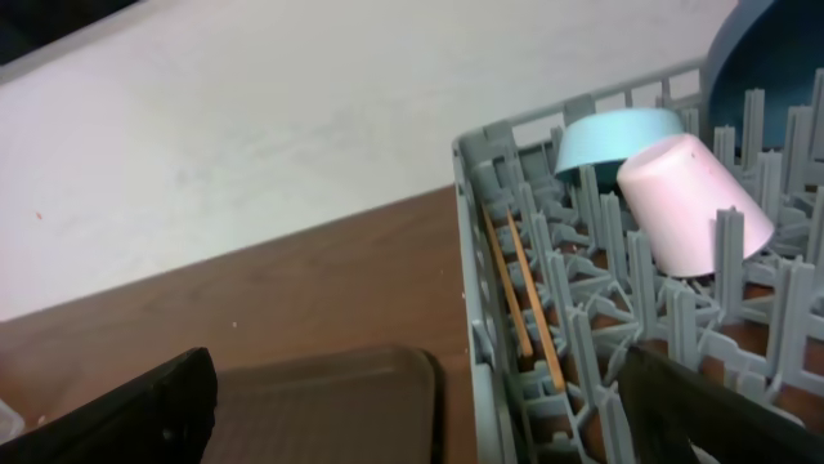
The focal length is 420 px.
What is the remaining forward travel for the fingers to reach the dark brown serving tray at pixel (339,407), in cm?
18.2 cm.
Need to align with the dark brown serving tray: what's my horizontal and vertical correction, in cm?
5.9 cm left, then 20.8 cm down.
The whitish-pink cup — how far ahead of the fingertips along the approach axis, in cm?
19.6 cm.
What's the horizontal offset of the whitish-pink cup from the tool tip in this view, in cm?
17.8 cm right.
